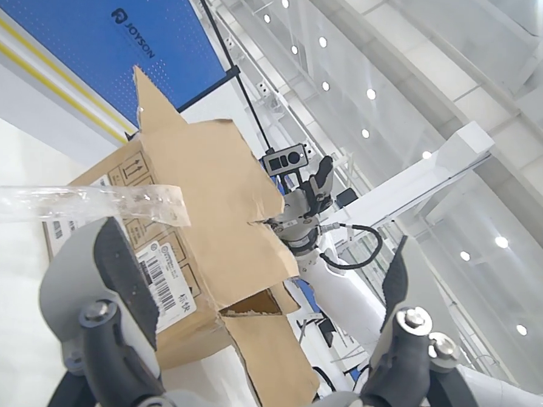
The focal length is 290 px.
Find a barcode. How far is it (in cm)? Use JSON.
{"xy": [154, 267], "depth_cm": 28.5}
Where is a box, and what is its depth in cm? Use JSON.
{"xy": [216, 273], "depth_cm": 28.0}
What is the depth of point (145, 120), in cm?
34.5
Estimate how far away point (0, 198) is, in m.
0.30
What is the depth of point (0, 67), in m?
1.41
